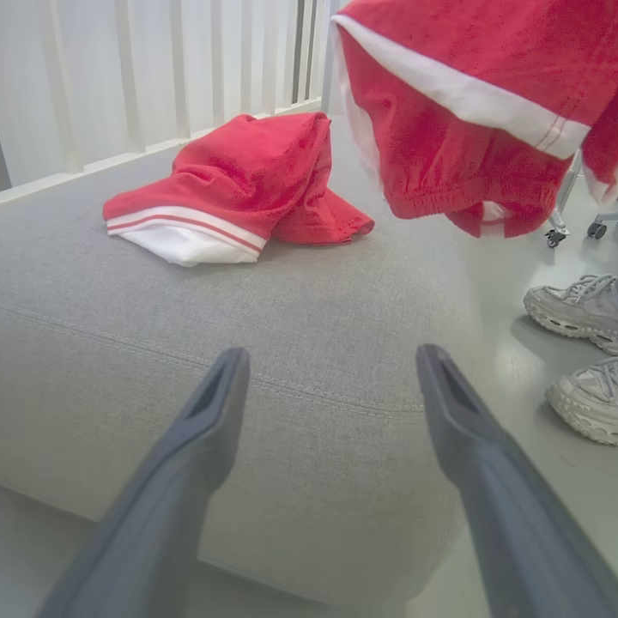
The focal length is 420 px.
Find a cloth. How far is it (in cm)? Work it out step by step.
Position in the image: (243, 194)
Edge pixels: (105, 218), (330, 170)
Size in pixels = √((330 - 105)² + (218 - 170)²) = 230 px
Real size ≈ 21.8 cm
Depth = focal length · real size / size in pixels = 420 · 21.8 / 230 = 39.8 cm
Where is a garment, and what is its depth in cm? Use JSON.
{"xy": [491, 84], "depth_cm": 21.4}
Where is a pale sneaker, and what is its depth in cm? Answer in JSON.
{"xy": [617, 400], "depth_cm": 72.5}
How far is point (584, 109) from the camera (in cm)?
20.4
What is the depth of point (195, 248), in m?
0.353
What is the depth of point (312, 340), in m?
0.324
